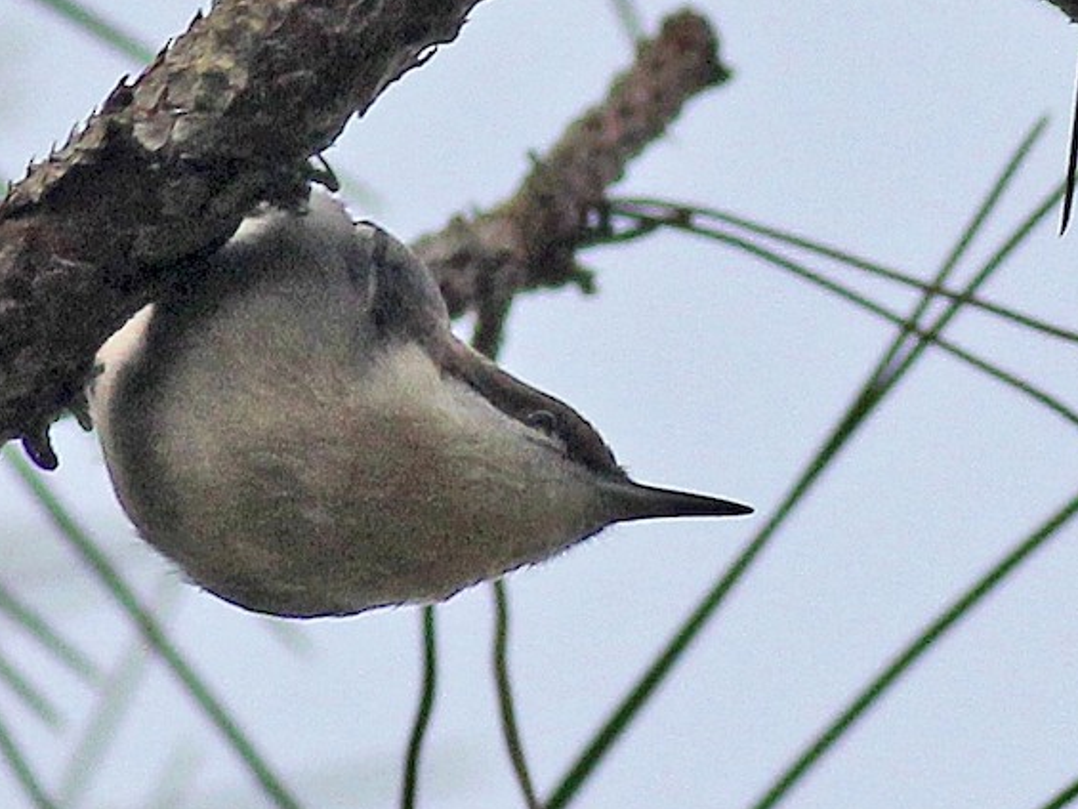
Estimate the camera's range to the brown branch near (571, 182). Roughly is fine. 24in
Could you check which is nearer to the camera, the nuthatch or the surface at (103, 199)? the surface at (103, 199)
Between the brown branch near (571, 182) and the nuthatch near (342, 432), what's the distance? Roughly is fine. 3in
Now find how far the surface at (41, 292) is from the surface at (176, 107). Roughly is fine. 1in
